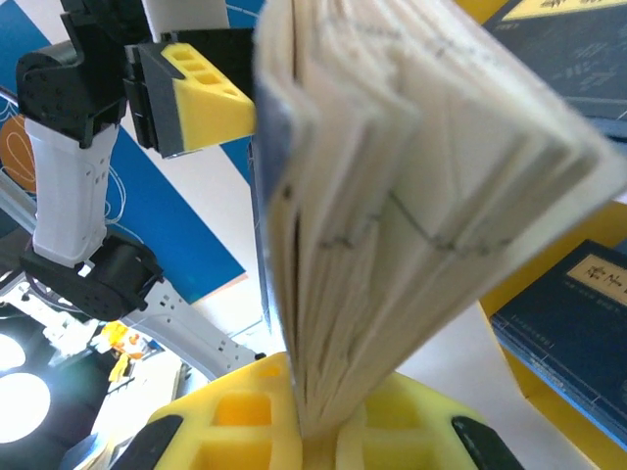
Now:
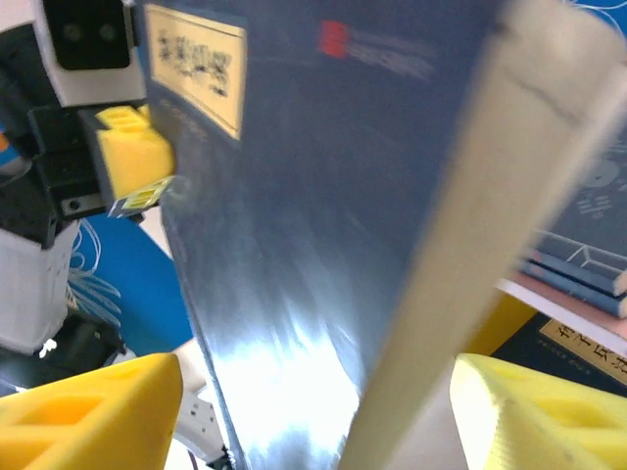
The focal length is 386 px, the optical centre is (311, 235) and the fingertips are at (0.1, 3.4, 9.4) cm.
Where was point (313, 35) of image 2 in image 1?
out of view
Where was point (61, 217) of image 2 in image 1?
[101, 118]
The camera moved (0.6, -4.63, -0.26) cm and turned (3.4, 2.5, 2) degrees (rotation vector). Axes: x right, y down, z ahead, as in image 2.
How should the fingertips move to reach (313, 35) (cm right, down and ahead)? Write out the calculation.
Same point in image 1: out of view, so can't triangulate
Depth ≈ 7.5 cm
Right of the camera = (x − centre x) × depth / focal length = (313 − 311) × 7.5 / 386 = 0.0 cm
Down from the camera = (y − centre y) × depth / focal length = (35 − 235) × 7.5 / 386 = -3.9 cm
From the fingertips = (right, down, depth) − fingertips = (0.0, -3.9, 7.5) − (0.1, 3.4, 9.4) = (-0.1, -7.3, -1.9) cm
Between the fingers? no
